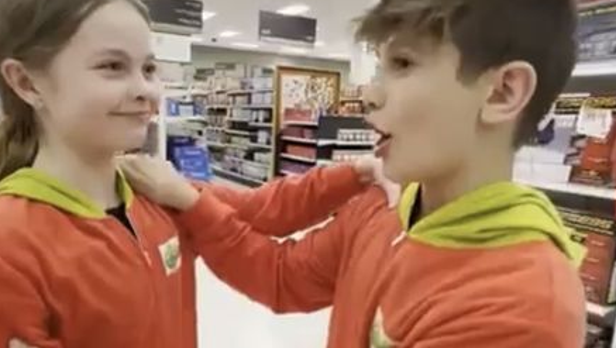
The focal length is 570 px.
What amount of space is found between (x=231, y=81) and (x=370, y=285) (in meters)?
11.1

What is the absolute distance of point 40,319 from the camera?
671mm

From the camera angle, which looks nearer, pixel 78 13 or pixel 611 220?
pixel 78 13

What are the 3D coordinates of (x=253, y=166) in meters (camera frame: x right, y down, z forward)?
(-0.95, -0.11, 9.65)

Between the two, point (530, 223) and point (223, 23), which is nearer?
point (530, 223)

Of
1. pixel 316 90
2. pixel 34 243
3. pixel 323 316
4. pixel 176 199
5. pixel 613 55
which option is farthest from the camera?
pixel 316 90

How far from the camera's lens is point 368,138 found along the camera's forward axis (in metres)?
7.67

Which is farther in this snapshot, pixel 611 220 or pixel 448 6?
pixel 611 220

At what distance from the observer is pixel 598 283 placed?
6.95 feet

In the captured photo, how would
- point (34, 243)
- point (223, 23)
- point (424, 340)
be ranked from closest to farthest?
point (424, 340) < point (34, 243) < point (223, 23)

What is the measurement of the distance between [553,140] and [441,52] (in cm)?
184

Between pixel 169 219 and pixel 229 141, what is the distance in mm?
10119

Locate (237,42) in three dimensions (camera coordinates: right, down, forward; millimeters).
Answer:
(-2341, -4281, 18897)

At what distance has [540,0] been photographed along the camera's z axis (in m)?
0.71

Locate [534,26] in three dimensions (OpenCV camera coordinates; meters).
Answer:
(0.27, -0.18, 0.71)

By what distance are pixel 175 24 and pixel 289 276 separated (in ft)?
28.3

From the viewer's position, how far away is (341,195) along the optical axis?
1113 millimetres

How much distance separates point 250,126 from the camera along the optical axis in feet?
32.8

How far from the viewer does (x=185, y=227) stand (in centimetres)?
104

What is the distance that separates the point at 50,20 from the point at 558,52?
2.21ft

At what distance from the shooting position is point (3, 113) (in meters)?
0.93

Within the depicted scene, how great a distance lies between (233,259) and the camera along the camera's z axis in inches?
40.9

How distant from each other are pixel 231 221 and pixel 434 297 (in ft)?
1.69
